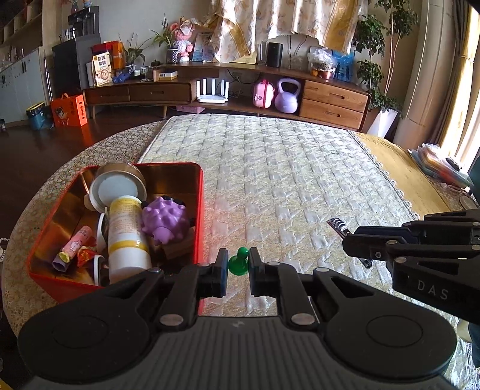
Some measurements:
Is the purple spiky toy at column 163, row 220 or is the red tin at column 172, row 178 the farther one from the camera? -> red tin
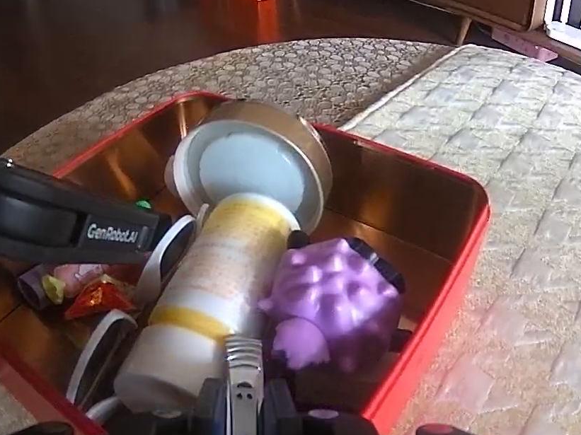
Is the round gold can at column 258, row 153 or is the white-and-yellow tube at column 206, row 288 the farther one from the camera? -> round gold can
